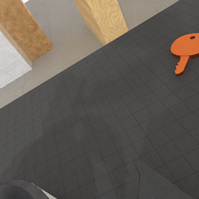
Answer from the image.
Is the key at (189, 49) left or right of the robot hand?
Right, as far as I can tell.
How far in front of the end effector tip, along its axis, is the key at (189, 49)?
Roughly 6.2 cm ahead of the tips.
